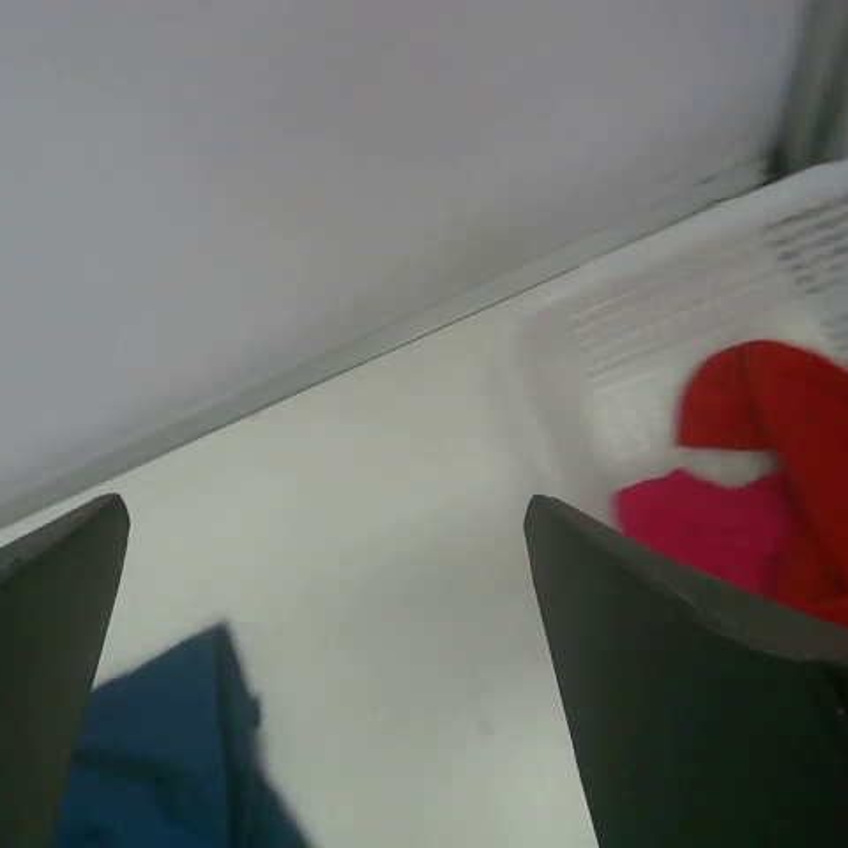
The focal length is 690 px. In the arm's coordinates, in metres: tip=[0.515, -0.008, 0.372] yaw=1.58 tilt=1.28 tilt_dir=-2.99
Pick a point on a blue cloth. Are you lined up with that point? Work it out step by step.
Blue cloth: at (166, 776)
Spot straight below the gripper: (550, 637)
Offset right in the picture ≈ -0.281 m
Offset up in the picture ≈ -0.095 m
Picture right, in the arm's axes = (cos(yaw), sin(yaw)) = (cos(1.58), sin(1.58)) = (-0.009, 1.000)
Picture up, in the arm's axes = (-sin(yaw), cos(yaw)) = (-1.000, -0.009)
Move = offset right · picture right + offset up · picture up = -0.281 · (-0.009, 1.000) + (-0.095) · (-1.000, -0.009) = (0.098, -0.280) m
Goal = tip + move = (0.515, -0.008) + (0.098, -0.280) = (0.613, -0.288) m
Distance to move = √(0.098² + (-0.280)²) = 0.297 m
Lined up (within 0.02 m)? 0.297 ≥ 0.02, so no
